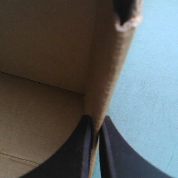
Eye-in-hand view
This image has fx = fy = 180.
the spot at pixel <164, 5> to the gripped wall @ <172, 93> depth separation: 12.8 centimetres
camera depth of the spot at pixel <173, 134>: 23.4 centimetres
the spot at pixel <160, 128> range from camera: 23.8 centimetres
